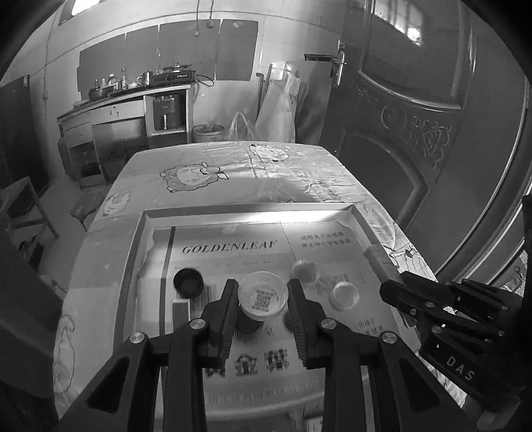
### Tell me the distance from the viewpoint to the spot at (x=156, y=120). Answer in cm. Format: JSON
{"value_cm": 125.7}

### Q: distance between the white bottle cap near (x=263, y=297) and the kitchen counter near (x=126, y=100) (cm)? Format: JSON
{"value_cm": 163.6}

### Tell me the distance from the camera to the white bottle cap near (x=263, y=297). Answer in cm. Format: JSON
{"value_cm": 11.8}

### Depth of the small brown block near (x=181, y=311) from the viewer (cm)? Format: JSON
{"value_cm": 15.8}

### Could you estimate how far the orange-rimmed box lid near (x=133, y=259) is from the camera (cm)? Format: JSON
{"value_cm": 18.8}

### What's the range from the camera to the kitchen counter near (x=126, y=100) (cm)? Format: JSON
{"value_cm": 97.8}

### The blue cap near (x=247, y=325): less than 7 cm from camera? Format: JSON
{"value": false}

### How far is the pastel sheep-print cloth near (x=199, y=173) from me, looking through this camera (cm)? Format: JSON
{"value_cm": 36.7}

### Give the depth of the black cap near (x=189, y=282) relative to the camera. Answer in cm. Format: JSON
{"value_cm": 18.3}

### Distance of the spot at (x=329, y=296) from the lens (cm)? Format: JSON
{"value_cm": 20.5}

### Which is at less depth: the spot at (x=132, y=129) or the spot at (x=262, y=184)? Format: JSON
{"value": "spot at (x=262, y=184)"}

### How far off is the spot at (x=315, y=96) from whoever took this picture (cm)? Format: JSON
{"value_cm": 123.3}

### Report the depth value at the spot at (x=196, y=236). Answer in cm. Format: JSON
{"value_cm": 24.9}

